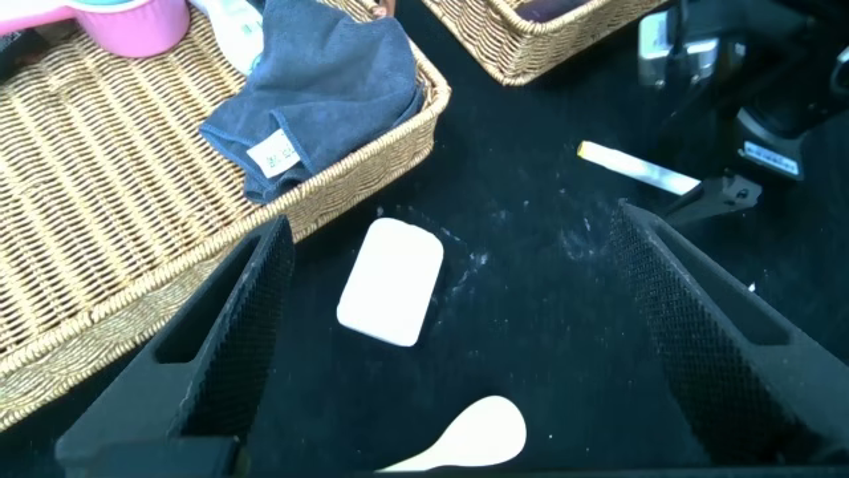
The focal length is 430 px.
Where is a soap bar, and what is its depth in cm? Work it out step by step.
Location: (385, 300)
Edge pixels: (372, 337), (412, 225)
Span in the image = √((412 − 372)² + (337 − 225)²) = 119 px
Actual span ≈ 8.6 cm
Depth = focal length × actual span / span in the image = 430 × 8.6 / 119 = 31.1 cm
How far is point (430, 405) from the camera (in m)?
0.30
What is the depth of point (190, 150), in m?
0.34
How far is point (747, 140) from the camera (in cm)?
27.9
